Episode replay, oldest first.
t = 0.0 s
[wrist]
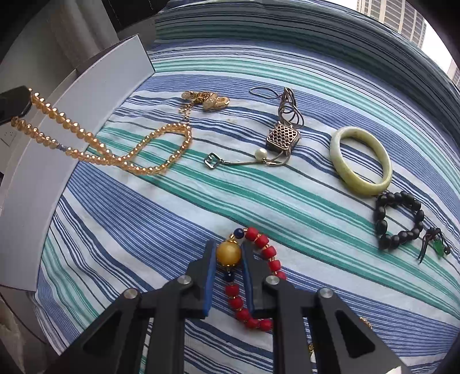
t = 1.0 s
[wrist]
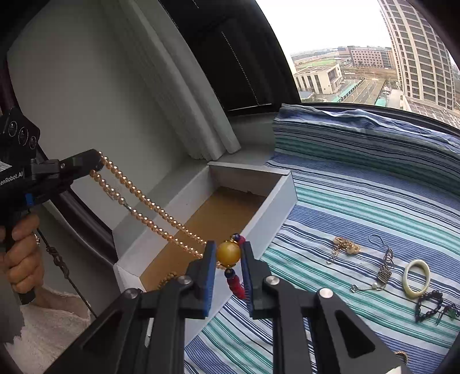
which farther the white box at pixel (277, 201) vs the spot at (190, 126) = spot at (190, 126)
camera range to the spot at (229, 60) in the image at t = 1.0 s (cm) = 59.9
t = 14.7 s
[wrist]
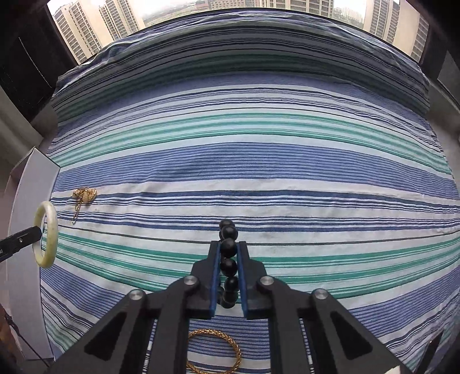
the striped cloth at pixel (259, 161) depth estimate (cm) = 20.5
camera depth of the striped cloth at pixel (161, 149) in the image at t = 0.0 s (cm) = 16.7
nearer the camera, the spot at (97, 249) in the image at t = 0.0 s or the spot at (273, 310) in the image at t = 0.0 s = spot at (273, 310) in the image at t = 0.0 s
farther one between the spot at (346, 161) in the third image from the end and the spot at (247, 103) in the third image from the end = spot at (247, 103) in the third image from the end
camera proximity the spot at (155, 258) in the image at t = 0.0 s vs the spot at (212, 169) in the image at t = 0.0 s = spot at (155, 258) in the image at t = 0.0 s
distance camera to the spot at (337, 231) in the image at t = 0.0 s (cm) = 11.8
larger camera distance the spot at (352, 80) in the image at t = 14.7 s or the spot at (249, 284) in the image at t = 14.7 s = spot at (352, 80) in the image at t = 14.7 s
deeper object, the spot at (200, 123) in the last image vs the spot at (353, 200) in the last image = spot at (200, 123) in the last image
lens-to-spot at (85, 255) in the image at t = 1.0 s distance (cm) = 60.1
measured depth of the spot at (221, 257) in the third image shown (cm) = 11.0
